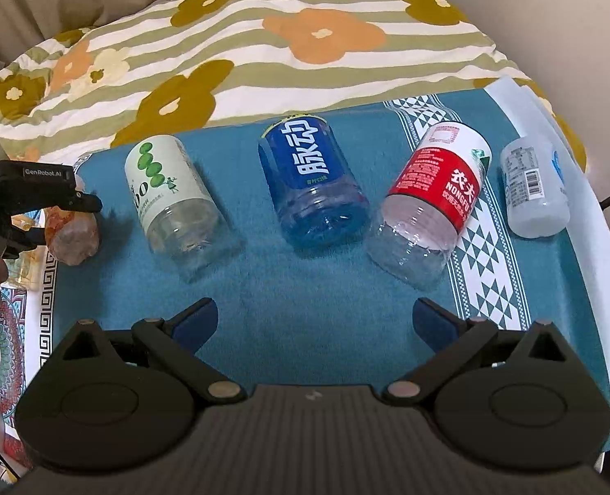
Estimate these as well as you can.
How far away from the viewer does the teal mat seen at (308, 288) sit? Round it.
Approximately 23 centimeters.

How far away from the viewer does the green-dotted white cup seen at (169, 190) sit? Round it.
Approximately 20 centimeters.

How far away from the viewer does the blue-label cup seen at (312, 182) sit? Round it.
Approximately 19 centimeters.

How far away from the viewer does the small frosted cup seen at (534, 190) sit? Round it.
Approximately 19 centimeters.

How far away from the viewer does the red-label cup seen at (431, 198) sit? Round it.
Approximately 18 centimeters.

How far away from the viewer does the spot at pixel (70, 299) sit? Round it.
Approximately 24 centimeters.

